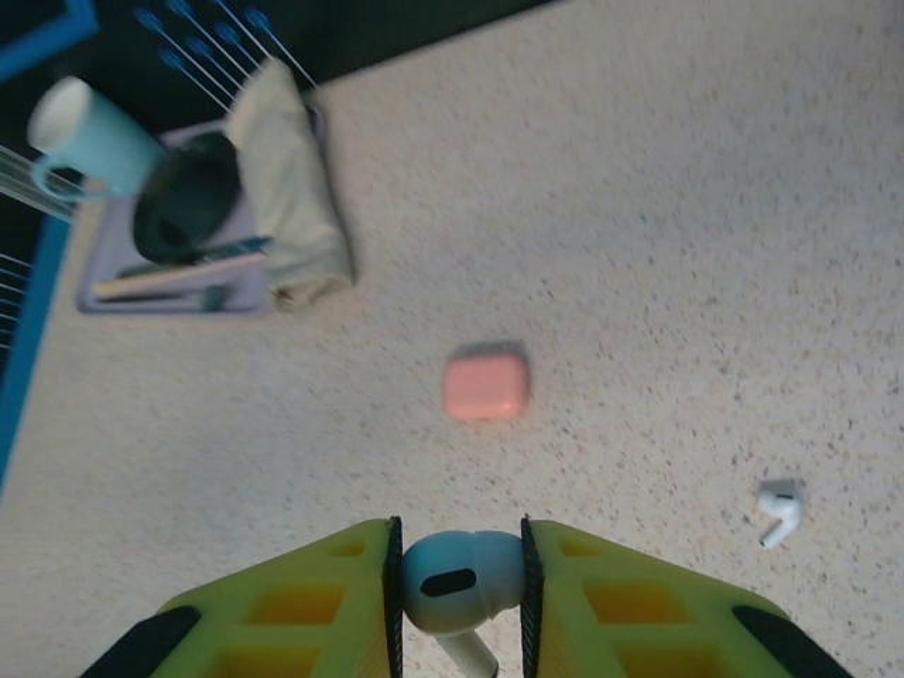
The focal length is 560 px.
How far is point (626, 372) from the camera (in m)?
0.349
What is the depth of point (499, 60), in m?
0.471
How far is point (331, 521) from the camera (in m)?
0.408
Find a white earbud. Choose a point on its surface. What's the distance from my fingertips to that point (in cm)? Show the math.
Where the fingertips would meet: at (462, 550), depth ≈ 9.3 cm
White earbud: at (780, 500), depth ≈ 28.3 cm
Forward = object depth - fingertip depth = 28.3 - 9.3 = 19.0 cm
Right of the fingertips ≈ 16.8 cm
Down from the fingertips ≈ 4.6 cm
Straight-line distance = sqrt(forward^2 + right^2 + down^2) = sqrt(19.0^2 + 16.8^2 + 4.6^2) = 25.8 cm
